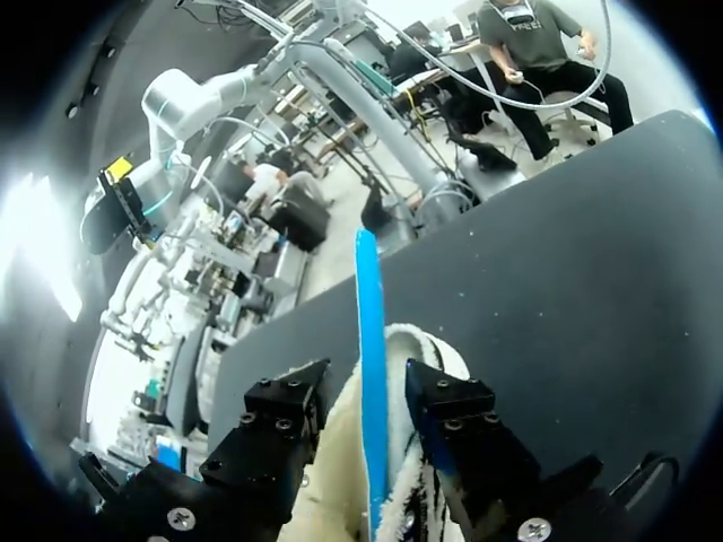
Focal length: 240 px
Between the thin blue strip located at column 369, row 317 and the surface at column 184, row 219, the one lying at greater depth is the surface at column 184, row 219.
Checking the surface at column 172, row 268 against the surface at column 355, row 185, the one with less depth is the surface at column 172, row 268.
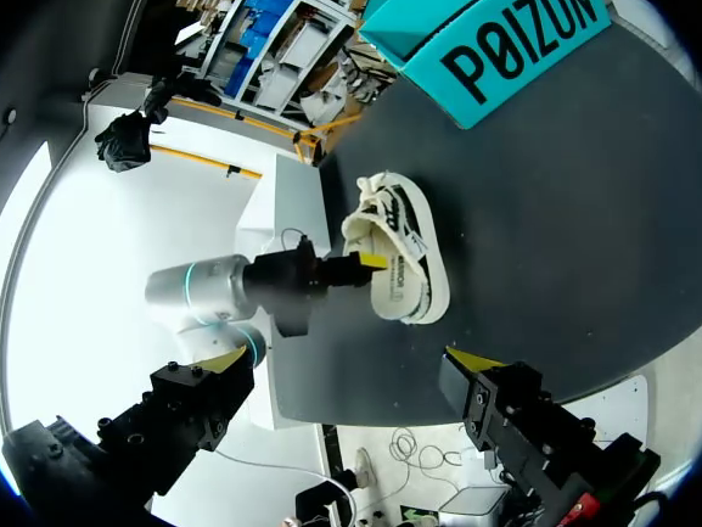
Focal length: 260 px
Between the surface at column 459, row 194 and the surface at column 231, row 181, the one lying at greater depth is the surface at column 231, row 181.
Checking the surface at column 515, row 329 against the shoe located at column 405, row 252, the one with less depth is the surface at column 515, row 329.
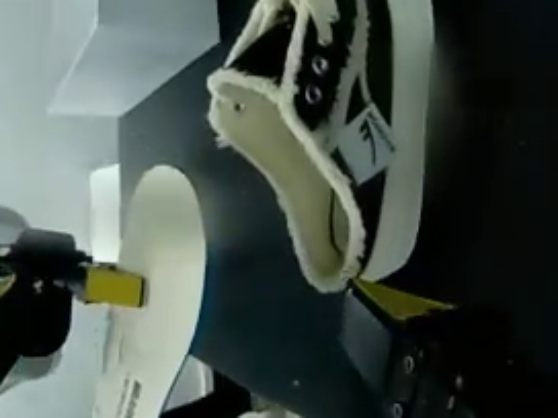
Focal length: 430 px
Between the surface at column 392, row 341 and the shoe located at column 345, row 144, the one lying at greater depth is the shoe located at column 345, row 144.
Checking the surface at column 64, row 386 against the surface at column 351, row 228, the one with less depth is the surface at column 351, row 228.
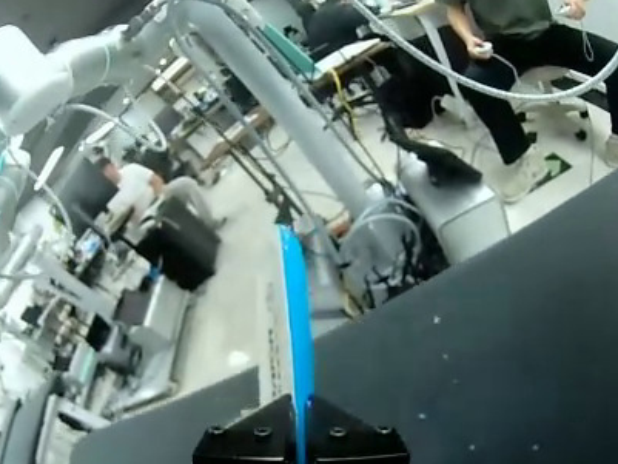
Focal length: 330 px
Between the surface at column 133, row 381 and the surface at column 521, row 460, the one lying at greater depth is the surface at column 133, row 381.
Checking the surface at column 94, row 144 against the surface at column 168, row 318, the one with less depth is the surface at column 168, row 318.
